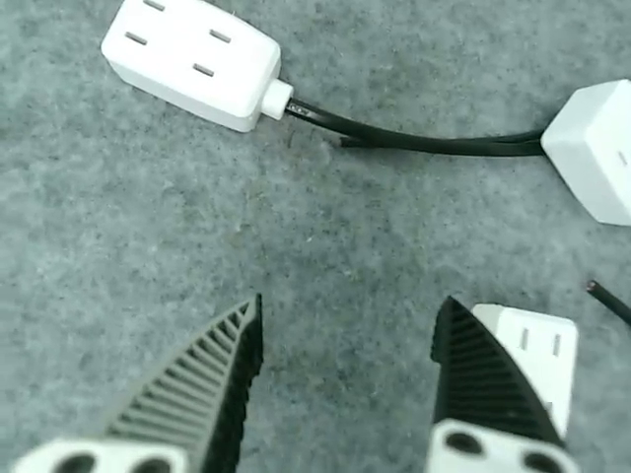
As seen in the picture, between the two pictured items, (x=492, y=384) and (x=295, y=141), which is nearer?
(x=492, y=384)

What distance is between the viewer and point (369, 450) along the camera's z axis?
14.9 cm

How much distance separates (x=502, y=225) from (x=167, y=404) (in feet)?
0.446

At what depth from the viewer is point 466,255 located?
6.52 inches

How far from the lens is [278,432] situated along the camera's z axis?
0.475 feet

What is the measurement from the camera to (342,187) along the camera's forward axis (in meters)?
0.161

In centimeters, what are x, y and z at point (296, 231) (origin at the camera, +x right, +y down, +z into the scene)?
(-0.7, -0.2, 15.6)

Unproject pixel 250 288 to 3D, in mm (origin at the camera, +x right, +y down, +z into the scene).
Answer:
(-22, 17, 150)

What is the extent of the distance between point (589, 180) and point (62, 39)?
19.2 centimetres

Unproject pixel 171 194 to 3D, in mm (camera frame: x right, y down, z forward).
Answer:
(-48, -14, 150)

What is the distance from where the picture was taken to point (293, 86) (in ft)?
0.539

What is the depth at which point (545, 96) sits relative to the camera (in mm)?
183

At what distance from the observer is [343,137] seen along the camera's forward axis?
0.537 feet

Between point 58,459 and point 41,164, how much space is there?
10.7 centimetres

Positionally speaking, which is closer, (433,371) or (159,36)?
(159,36)

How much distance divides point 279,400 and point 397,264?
6.2 cm

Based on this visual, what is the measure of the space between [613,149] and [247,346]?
0.458ft

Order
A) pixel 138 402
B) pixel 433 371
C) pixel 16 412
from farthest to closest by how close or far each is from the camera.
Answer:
pixel 433 371 > pixel 16 412 > pixel 138 402

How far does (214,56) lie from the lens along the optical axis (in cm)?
13.8

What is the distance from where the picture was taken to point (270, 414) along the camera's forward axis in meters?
0.145

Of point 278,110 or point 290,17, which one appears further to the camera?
point 290,17

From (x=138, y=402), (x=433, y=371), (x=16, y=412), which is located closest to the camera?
(x=138, y=402)

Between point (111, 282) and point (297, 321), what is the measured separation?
61 millimetres
